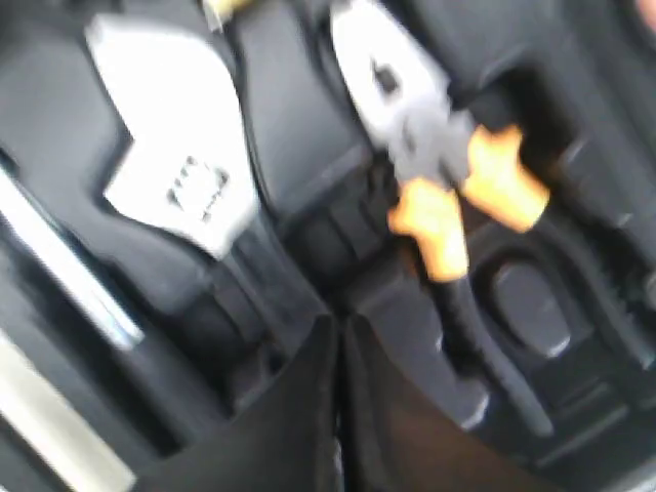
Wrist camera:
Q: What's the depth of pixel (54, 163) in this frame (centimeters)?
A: 14.3
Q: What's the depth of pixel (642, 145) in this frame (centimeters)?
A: 14.3
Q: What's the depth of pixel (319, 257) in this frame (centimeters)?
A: 16.8
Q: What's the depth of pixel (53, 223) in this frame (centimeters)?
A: 14.7
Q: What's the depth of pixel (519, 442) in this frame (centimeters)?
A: 18.0
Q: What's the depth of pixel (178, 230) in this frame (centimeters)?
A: 15.2
